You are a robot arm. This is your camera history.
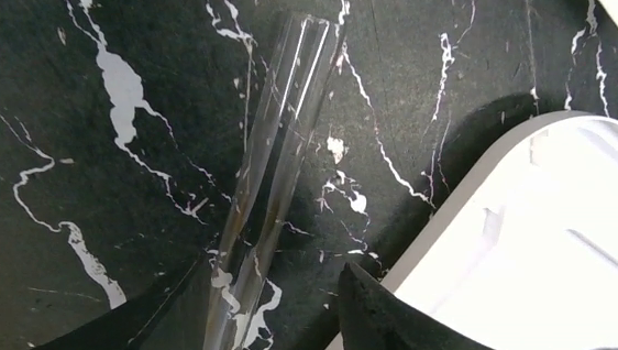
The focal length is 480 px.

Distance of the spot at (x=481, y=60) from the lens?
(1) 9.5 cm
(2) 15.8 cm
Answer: 2
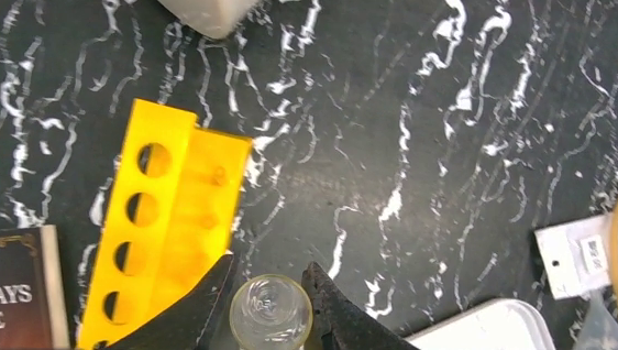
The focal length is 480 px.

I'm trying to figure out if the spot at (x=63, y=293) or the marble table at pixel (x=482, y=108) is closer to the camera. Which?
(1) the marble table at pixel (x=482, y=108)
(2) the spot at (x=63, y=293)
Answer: 2
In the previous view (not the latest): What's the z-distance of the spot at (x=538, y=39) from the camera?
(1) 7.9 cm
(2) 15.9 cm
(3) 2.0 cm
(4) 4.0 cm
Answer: 2
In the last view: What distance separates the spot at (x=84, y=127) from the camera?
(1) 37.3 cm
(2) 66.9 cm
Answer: 1
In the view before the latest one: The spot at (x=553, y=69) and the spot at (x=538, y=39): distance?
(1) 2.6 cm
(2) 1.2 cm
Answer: 2
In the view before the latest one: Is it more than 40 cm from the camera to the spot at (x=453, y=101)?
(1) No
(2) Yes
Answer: 1
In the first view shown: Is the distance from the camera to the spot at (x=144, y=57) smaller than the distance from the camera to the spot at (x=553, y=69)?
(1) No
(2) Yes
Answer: 2
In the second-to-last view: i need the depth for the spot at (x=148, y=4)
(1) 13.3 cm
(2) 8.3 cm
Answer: 1
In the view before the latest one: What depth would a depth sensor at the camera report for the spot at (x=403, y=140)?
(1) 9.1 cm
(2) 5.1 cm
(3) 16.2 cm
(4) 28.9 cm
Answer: 3
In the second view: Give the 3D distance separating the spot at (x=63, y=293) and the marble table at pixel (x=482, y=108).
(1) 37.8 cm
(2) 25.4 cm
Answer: 1
